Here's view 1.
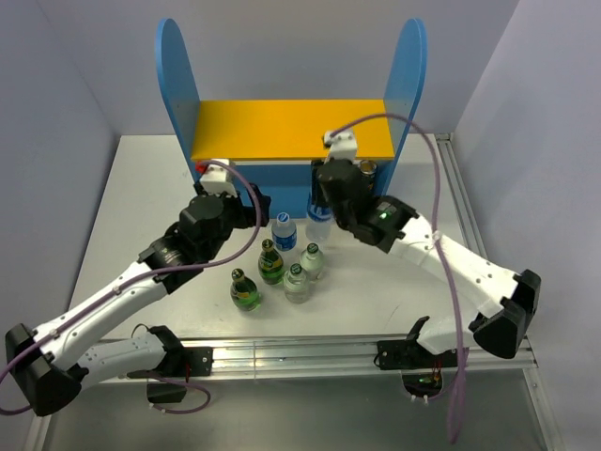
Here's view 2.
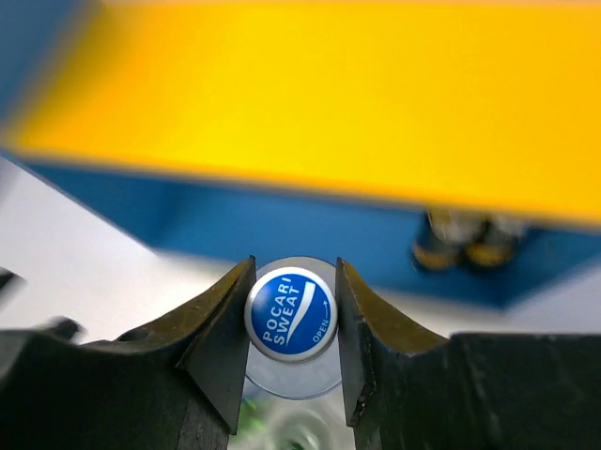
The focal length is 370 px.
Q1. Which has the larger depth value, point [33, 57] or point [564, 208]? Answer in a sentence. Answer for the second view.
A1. Point [33, 57] is farther.

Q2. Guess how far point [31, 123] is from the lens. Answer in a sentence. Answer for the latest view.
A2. I'd say 13.2 inches.

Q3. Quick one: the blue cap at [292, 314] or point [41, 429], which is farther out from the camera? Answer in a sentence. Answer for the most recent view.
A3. The blue cap at [292, 314] lies farther out.

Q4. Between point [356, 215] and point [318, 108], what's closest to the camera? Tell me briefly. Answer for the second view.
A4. Looks like point [318, 108].

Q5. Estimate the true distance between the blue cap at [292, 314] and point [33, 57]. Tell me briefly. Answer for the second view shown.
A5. Looks like 14.6 inches.

